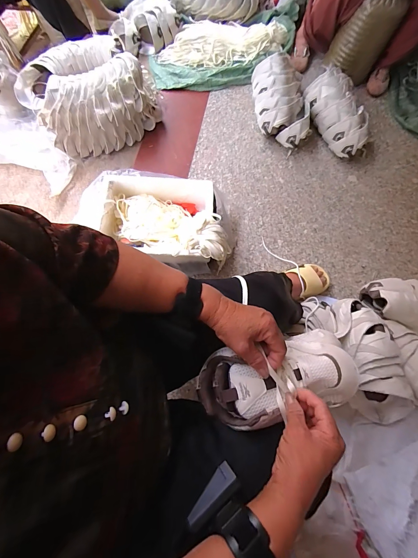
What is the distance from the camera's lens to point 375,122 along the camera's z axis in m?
1.104

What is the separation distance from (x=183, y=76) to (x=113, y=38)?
12.22 inches

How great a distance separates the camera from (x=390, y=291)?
80.0 centimetres

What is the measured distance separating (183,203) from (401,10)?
1015 mm

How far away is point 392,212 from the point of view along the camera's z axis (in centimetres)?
100.9

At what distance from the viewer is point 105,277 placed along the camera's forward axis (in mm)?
337

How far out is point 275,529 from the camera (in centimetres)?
29.6

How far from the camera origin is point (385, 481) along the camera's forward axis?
2.470ft

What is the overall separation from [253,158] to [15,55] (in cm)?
123.4

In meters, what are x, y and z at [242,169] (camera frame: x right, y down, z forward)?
(0.130, -0.439, 1.032)

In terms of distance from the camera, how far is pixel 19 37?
1463mm

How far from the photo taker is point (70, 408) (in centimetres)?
22.6

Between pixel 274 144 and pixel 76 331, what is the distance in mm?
1075

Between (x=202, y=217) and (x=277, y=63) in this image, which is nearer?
(x=202, y=217)

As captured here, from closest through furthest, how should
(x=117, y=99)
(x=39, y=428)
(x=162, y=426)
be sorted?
(x=39, y=428) → (x=162, y=426) → (x=117, y=99)

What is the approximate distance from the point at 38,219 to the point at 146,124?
3.162 ft

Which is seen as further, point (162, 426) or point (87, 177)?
point (87, 177)

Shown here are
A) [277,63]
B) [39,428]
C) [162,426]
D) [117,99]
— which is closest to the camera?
[39,428]

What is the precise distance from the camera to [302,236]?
3.173 ft

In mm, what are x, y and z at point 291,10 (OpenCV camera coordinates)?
(375, -1238, 1141)

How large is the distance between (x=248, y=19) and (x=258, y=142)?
67.0 centimetres

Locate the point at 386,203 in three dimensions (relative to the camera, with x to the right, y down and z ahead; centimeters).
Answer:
(66.6, -29.5, 101.8)

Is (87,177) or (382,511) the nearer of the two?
(382,511)
